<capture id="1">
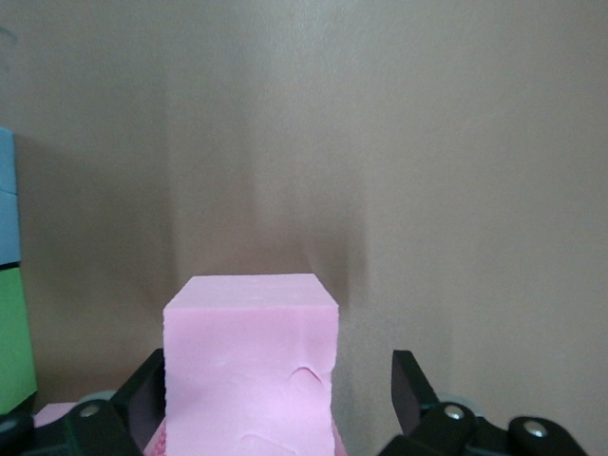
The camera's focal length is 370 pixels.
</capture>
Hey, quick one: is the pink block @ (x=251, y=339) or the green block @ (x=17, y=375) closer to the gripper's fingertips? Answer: the pink block
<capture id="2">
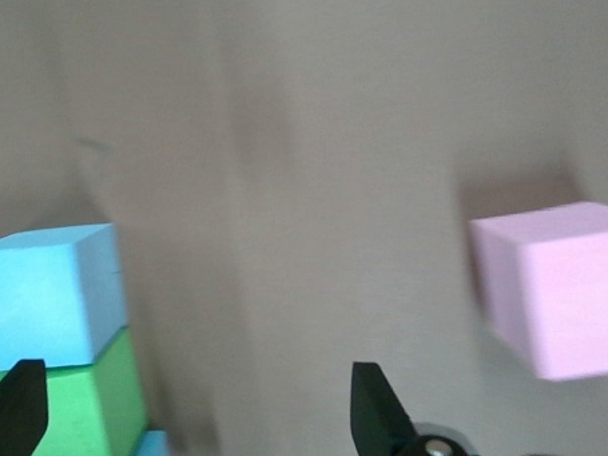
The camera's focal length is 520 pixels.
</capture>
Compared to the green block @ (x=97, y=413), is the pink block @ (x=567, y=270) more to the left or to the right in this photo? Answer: right
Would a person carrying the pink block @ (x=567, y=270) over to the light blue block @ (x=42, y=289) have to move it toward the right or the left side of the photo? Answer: left
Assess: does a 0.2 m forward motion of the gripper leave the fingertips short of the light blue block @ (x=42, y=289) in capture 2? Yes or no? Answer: no
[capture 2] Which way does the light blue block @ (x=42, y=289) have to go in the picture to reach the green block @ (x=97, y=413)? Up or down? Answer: down
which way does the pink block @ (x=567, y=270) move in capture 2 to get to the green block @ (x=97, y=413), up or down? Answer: down
